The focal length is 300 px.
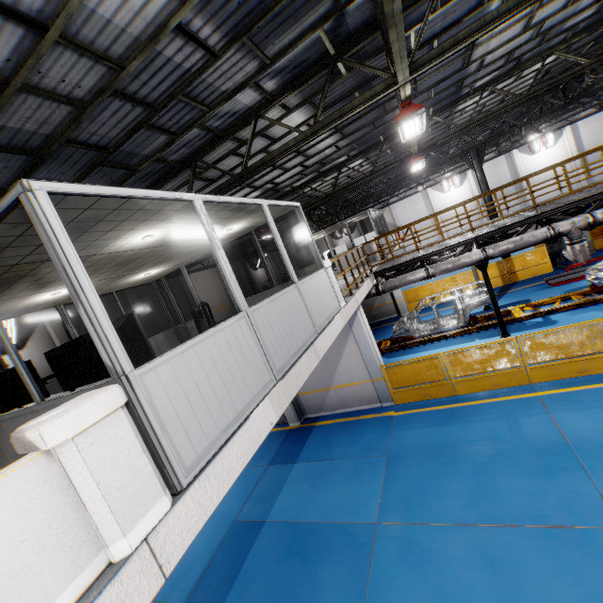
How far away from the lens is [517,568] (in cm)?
477

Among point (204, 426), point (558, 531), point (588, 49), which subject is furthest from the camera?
point (588, 49)

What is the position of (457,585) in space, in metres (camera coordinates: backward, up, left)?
(-4.86, -4.58, -2.52)

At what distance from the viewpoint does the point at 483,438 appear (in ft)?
24.6

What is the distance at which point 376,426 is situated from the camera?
971 centimetres

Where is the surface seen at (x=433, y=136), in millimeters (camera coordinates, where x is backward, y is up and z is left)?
(-15602, 8556, -6850)

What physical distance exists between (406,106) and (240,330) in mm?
5918

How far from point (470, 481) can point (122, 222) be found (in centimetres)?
820

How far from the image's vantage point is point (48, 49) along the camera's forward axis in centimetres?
349

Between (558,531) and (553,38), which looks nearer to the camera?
(558,531)

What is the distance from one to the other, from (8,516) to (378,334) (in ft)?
58.5

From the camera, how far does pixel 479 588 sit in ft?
15.5

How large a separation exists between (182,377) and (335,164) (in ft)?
41.3

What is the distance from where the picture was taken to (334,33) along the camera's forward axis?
525 cm

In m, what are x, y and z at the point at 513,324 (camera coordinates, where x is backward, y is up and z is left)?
(-12.67, -0.97, -8.89)

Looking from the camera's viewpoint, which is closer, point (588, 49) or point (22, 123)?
point (22, 123)

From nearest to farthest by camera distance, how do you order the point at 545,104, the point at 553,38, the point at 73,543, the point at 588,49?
the point at 73,543
the point at 553,38
the point at 588,49
the point at 545,104

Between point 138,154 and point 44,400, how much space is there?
530 centimetres

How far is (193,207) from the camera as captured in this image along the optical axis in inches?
166

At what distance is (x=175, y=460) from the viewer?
2824 millimetres

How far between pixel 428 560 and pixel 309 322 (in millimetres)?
4750

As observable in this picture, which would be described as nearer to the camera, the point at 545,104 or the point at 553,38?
the point at 553,38

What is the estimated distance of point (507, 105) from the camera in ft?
35.3
